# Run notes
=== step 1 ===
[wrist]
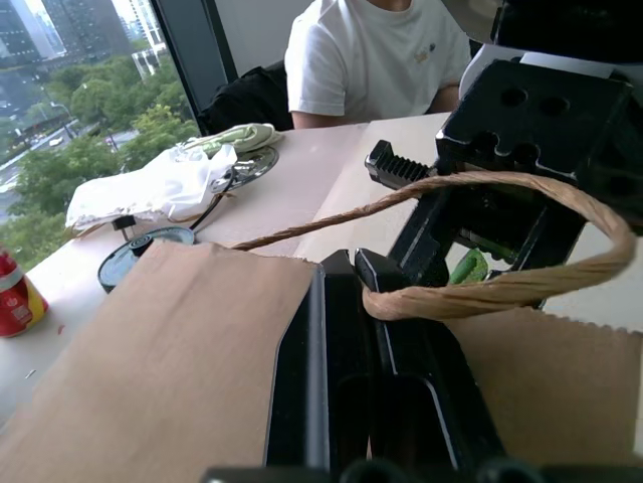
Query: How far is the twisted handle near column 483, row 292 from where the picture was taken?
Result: Its depth is about 6.4 cm.
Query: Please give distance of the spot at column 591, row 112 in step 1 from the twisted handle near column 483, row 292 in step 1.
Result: The distance is about 6.2 cm.
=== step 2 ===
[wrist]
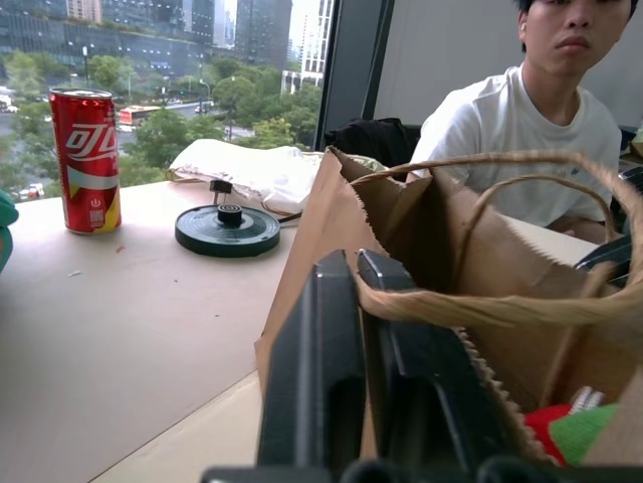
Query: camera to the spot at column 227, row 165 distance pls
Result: 58.8 cm, roughly.
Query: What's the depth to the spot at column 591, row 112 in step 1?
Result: Somewhere near 9.3 cm.
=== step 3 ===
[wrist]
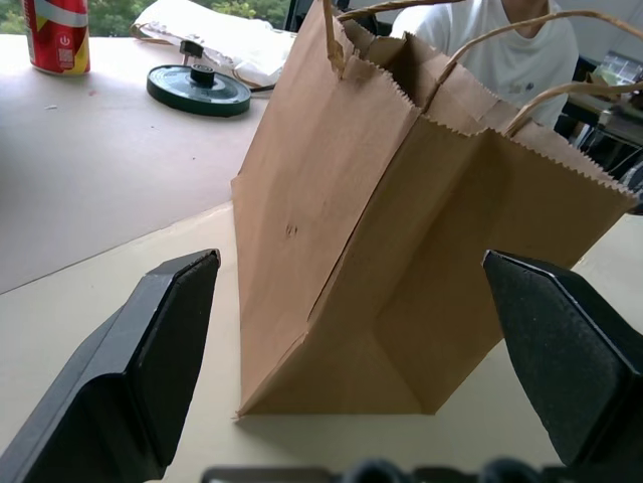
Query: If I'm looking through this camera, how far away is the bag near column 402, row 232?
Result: It's roughly 12.5 cm from the lens.
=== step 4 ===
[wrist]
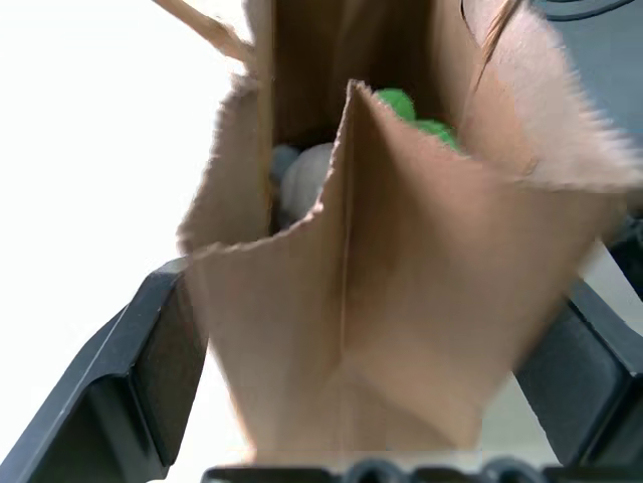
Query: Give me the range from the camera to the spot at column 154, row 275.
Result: The camera is 7.3 cm from the spot at column 154, row 275.
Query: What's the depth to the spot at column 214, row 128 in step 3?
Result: About 42.0 cm from the camera.
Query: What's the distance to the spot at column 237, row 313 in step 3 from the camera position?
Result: It's about 22.1 cm away.
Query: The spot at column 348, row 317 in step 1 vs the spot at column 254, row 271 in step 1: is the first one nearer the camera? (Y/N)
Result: Y
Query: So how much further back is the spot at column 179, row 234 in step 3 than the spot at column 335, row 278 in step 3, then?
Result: 13.1 cm farther.
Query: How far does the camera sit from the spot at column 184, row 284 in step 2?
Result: Estimated at 36.3 cm.
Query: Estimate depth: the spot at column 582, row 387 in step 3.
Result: Depth: 6.7 cm.
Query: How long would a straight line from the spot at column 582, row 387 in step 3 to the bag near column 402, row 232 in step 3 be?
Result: Roughly 6.7 cm.
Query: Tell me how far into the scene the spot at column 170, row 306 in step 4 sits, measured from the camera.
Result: Looks like 6.9 cm.
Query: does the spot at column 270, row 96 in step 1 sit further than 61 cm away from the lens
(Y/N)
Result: Y
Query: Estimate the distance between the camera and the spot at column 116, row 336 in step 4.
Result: About 6.3 cm from the camera.
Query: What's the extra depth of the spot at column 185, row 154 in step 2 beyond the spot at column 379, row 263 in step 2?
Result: The spot at column 185, row 154 in step 2 is 52.5 cm farther back.
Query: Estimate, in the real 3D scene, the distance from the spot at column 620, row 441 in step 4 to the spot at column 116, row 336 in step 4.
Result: My estimate is 8.4 cm.
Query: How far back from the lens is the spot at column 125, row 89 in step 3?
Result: About 43.6 cm.
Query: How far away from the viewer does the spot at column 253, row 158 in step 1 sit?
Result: Estimated at 65.9 cm.
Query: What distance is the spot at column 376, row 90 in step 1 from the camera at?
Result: 87.0 cm.
